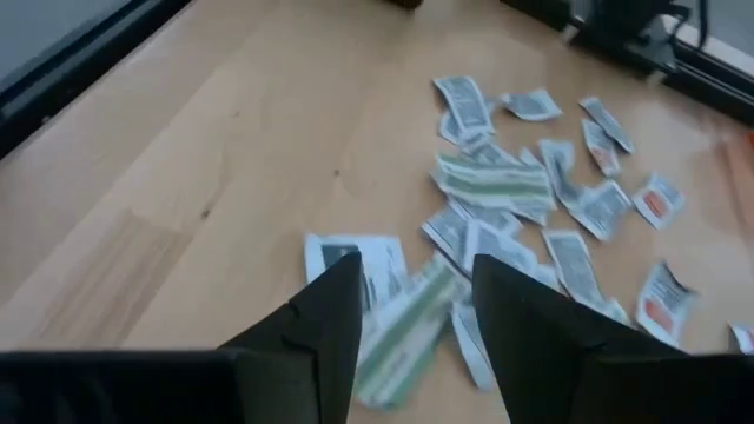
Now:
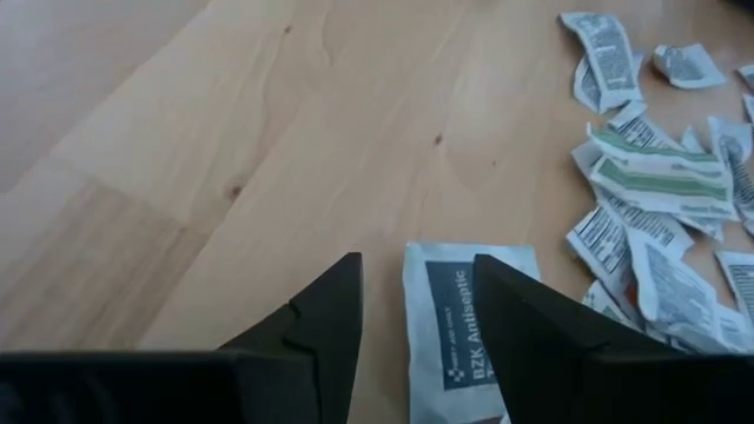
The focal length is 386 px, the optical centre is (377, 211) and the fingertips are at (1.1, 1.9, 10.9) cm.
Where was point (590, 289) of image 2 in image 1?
[434, 256]
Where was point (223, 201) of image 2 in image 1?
[199, 220]
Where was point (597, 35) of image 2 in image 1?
[457, 92]
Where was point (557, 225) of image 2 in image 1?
[417, 220]
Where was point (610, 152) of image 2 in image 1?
[458, 170]
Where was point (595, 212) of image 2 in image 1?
[445, 210]
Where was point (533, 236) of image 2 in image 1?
[399, 227]
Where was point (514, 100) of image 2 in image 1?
[392, 142]
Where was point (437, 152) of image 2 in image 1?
[336, 180]
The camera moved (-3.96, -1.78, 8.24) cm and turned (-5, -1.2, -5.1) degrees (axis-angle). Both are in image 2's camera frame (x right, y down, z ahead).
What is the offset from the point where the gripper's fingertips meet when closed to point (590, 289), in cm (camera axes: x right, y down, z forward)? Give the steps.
Same point in image 1: (434, 256)
Lens distortion: small
Corrected for the turn = (434, 256) rotated by (5, 1.2, 5.1) degrees = (439, 227)
Parallax in x = 439 − 590 = -151 px
Pixels from centre = 439 − 377 = 62 px
Depth = (focal length × move right − pixels from centre × move ahead) ÷ parallax = (386 × (-3.96) − 62 × 8.24) ÷ (-151) = (-1528.56 − 510.88) ÷ (-151) = -2039.44 ÷ (-151) = 13.5 cm
Right of the camera = (x − centre x) × depth ÷ focal length = (590 − 377) × 13.5 ÷ 386 = 7.4 cm
Down from the camera = (y − centre y) × depth ÷ focal length = (289 − 211) × 13.5 ÷ 386 = 2.7 cm
Offset = (right, down, depth) − fingertips = (7.4, 2.7, 13.5) − (1.1, 1.9, 10.9) = (6.3, 0.8, 2.6) cm
If I closed now, would that point be between the fingertips? no
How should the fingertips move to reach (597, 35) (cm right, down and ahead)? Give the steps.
Same point in image 1: (457, 92)
Lens distortion: small
Corrected for the turn = (457, 92) rotated by (5, 1.2, 5.1) degrees = (480, 62)
Parallax in x = 480 − 597 = -117 px
Pixels from centre = 480 − 377 = 103 px
Depth = (focal length × move right − pixels from centre × move ahead) ÷ parallax = (386 × (-3.96) − 103 × 8.24) ÷ (-117) = (-1528.56 − 848.72) ÷ (-117) = -2377.28 ÷ (-117) = 20.3 cm
Right of the camera ≈ 11.7 cm
Down from the camera ≈ -9.4 cm
Offset = (right, down, depth) − fingertips = (11.7, -9.4, 20.3) − (1.1, 1.9, 10.9) = (10.6, -11.3, 9.4) cm
If I closed now, would that point be between the fingertips? no
